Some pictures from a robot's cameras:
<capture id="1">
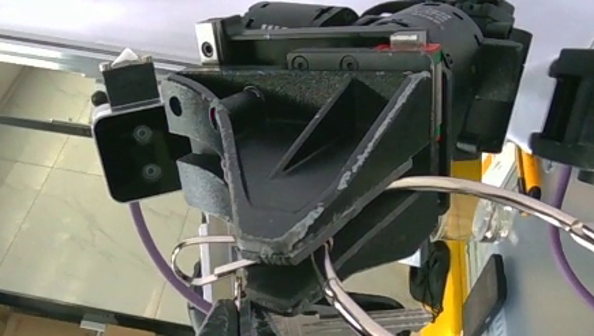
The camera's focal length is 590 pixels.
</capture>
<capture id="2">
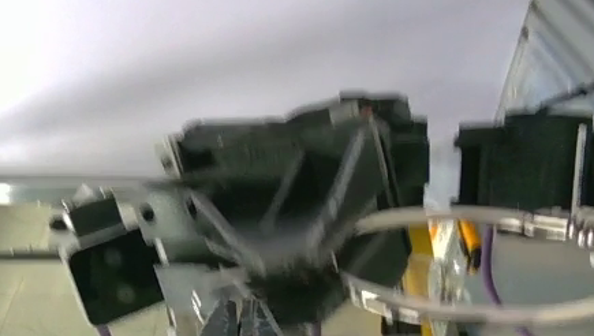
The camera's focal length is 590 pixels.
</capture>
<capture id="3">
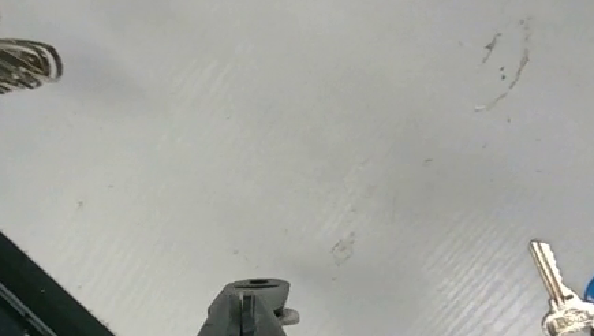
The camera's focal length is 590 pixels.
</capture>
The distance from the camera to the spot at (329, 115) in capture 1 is 17.3 cm.
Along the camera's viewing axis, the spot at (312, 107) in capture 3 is 30.0 cm out.
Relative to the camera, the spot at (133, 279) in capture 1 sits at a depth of 270.3 cm.
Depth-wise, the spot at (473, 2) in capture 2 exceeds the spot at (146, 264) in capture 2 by 40.8 cm.
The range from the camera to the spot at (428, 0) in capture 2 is 67.1 cm.
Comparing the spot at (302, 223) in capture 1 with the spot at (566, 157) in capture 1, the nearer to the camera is the spot at (302, 223) in capture 1.
